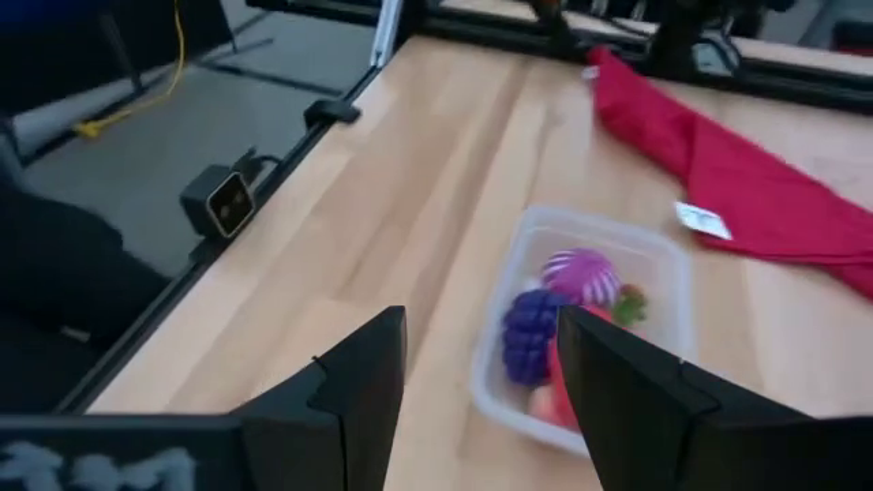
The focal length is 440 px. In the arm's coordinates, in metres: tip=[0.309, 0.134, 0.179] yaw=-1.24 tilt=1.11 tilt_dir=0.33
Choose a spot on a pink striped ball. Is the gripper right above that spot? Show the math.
Pink striped ball: pixel (580, 277)
Spot straight below the gripper: below the image
Error right in the image ≈ 0.088 m
Error up in the image ≈ 0.135 m
Image right, in the arm's axes = (cos(yaw), sin(yaw)) = (cos(-1.24), sin(-1.24)) = (0.325, -0.946)
Image up, in the arm's axes = (-sin(yaw), cos(yaw)) = (0.946, 0.325)
Move = error right × image right + error up × image up = 0.088 × (0.325, -0.946) + 0.135 × (0.946, 0.325) = (0.156, -0.039) m
Target = tip + move = (0.309, 0.134) + (0.156, -0.039) = (0.465, 0.095) m
Length of the move = √(0.156² + (-0.039)²) = 0.161 m
Lined up (within 0.02 m)? 0.161 ≥ 0.02, so no
